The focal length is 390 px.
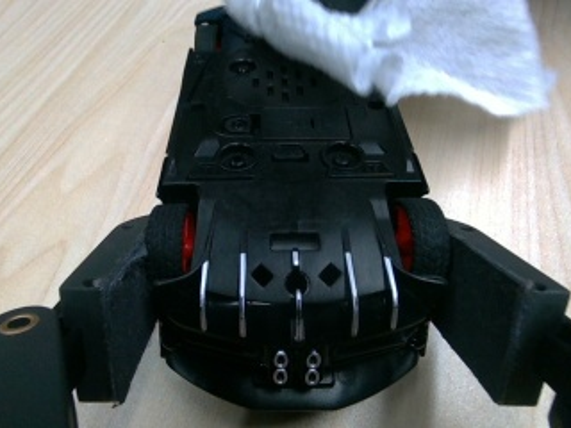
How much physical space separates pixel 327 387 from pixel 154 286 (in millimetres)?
41

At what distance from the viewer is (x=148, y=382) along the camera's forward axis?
4.25 inches

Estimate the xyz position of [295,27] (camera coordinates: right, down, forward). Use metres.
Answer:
(0.003, -0.056, 0.116)

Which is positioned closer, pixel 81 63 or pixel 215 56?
pixel 215 56

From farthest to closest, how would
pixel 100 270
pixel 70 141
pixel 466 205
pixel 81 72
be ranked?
pixel 81 72 > pixel 70 141 > pixel 466 205 > pixel 100 270

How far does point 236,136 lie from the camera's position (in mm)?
92

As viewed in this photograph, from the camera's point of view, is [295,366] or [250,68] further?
[250,68]

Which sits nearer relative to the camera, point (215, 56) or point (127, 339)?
point (127, 339)

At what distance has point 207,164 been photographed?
87 millimetres

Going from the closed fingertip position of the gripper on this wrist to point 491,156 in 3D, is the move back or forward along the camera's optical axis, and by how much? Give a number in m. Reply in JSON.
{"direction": "forward", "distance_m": 0.030}

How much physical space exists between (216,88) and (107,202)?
68mm

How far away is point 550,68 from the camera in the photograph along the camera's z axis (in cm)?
16.5

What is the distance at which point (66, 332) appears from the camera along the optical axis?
0.06 metres

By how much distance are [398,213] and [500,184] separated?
2.85 inches

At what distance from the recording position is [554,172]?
13.9 centimetres

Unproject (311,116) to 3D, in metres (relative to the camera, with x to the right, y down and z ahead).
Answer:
(0.006, -0.024, 0.097)

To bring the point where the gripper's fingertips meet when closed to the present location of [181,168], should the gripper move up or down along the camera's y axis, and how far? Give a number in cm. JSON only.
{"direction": "up", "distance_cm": 1.8}

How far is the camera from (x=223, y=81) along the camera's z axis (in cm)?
10.5

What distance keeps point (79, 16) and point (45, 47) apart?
0.03 meters

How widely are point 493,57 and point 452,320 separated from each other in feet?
0.30

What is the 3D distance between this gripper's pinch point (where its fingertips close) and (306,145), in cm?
3.3

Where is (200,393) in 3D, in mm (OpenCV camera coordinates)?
(-24, 50, 106)

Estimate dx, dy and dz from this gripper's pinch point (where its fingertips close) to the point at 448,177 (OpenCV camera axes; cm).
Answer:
(5.6, -2.0, 2.6)

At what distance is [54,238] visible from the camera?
0.13 meters

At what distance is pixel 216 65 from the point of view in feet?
0.36

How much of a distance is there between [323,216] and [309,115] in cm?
3.1

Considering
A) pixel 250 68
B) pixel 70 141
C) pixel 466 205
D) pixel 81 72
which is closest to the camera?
pixel 250 68
